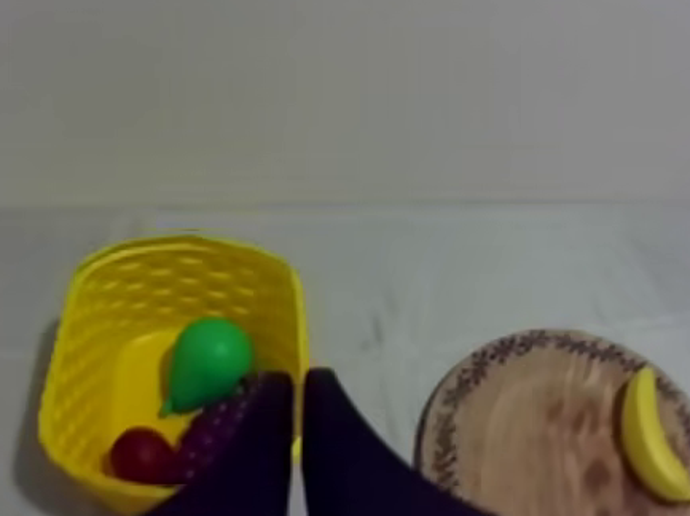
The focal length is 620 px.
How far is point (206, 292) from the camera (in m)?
0.55
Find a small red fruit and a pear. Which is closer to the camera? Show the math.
Small red fruit: at (141, 453), depth ≈ 42.5 cm
Pear: at (207, 359), depth ≈ 50.2 cm
Depths: 42.5 < 50.2
Closer: small red fruit
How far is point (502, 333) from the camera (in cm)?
62.1
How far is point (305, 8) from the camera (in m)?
0.58
